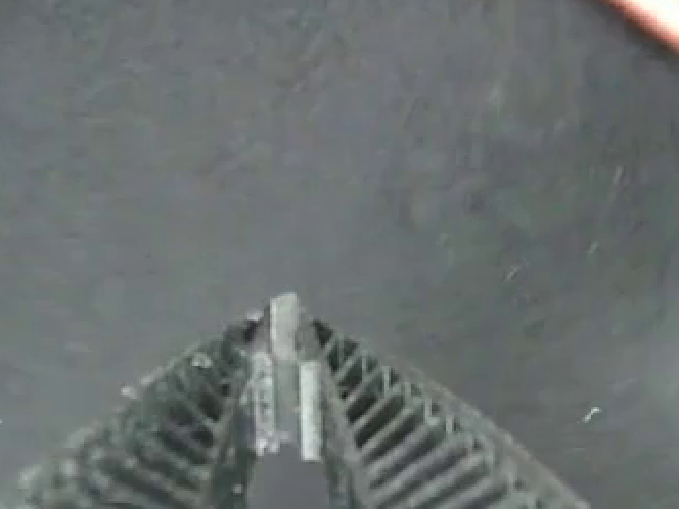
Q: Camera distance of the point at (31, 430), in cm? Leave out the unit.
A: 20.5
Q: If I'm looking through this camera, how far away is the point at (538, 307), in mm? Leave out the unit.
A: 194
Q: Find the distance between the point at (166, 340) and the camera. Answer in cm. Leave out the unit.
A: 19.5
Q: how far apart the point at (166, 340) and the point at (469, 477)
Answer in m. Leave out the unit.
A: 0.110
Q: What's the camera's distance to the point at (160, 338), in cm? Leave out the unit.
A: 19.5
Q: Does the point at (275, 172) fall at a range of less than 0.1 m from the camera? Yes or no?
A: no
